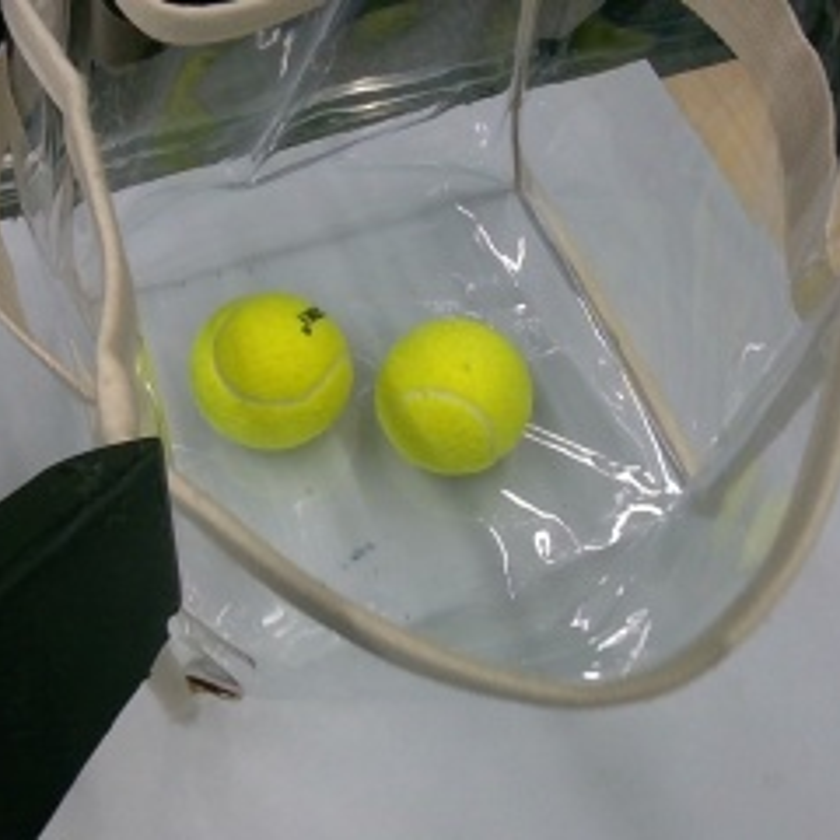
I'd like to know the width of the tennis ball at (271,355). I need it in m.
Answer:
0.065 metres
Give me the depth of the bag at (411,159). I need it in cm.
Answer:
41.8 centimetres
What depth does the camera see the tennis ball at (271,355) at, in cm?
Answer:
30.3 centimetres
